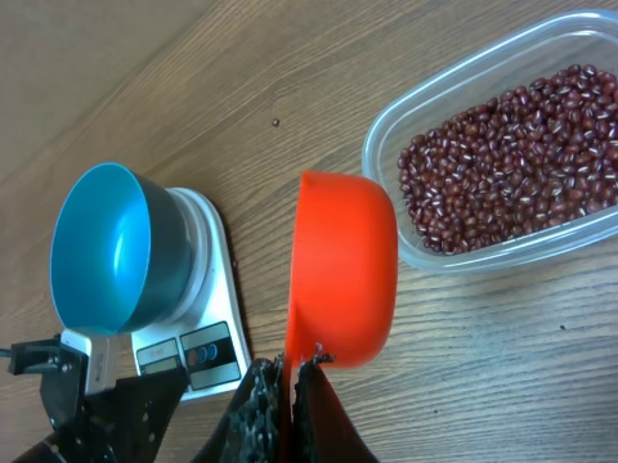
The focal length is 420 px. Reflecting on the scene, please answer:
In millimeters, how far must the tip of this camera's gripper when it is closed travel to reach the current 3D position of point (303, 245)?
32

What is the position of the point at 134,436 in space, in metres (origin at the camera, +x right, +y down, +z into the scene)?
(-0.131, 0.154, 0.309)

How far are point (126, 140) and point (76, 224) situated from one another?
171 millimetres

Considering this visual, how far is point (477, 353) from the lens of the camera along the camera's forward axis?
289 mm

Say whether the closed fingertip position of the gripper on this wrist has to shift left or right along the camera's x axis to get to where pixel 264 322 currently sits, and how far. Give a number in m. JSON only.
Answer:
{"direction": "left", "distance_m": 0.039}

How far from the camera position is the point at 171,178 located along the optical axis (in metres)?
0.493

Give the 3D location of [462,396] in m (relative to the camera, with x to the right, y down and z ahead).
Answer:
(0.106, 0.114, 0.291)

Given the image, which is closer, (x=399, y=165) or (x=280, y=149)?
(x=399, y=165)

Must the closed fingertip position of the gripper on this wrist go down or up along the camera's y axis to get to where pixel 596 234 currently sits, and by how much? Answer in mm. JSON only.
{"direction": "up", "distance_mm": 33}

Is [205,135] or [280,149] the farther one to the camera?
[205,135]

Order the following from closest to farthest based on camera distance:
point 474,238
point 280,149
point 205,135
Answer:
point 474,238 → point 280,149 → point 205,135

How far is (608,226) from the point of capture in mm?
204

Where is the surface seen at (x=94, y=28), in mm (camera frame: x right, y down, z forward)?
(-261, -247, 495)

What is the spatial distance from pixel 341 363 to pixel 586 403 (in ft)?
0.737

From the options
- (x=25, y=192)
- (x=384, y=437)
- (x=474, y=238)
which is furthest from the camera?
(x=25, y=192)

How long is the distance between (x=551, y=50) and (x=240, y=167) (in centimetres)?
28.9

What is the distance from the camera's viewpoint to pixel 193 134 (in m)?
0.481

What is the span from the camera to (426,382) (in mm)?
305

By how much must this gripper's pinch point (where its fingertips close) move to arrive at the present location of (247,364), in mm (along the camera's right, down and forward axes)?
(-53, 87, 285)

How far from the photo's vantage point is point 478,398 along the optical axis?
0.285 m

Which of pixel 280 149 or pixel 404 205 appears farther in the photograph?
pixel 280 149

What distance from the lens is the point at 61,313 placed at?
398 mm

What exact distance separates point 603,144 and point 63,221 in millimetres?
456

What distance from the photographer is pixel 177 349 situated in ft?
1.379

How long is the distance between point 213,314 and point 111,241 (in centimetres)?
15.3

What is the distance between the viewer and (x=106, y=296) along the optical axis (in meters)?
0.436

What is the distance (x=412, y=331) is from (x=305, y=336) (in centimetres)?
23.2
